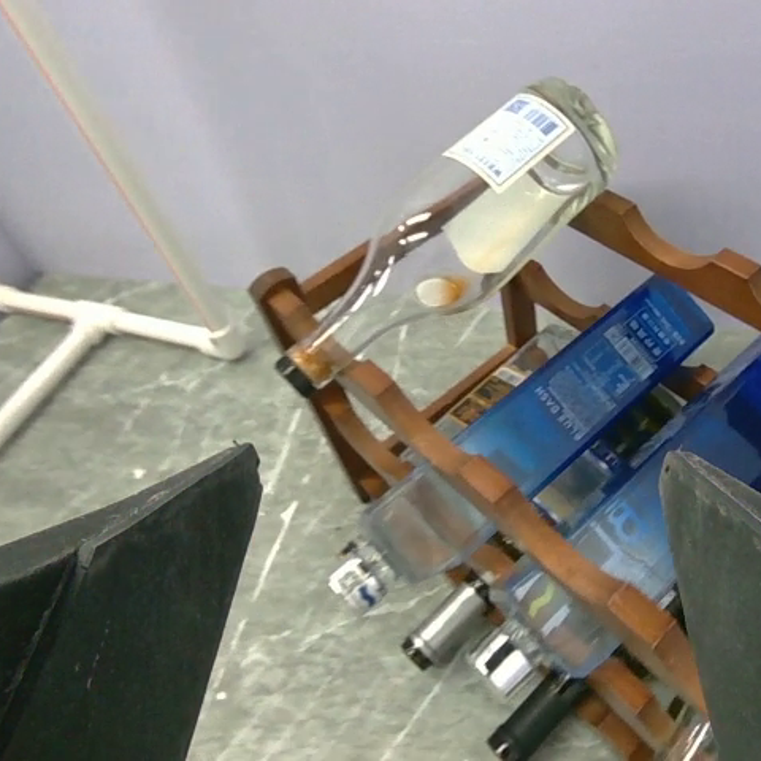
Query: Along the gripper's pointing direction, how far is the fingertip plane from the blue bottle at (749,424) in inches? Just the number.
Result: 6.6
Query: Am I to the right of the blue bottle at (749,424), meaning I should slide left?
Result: no
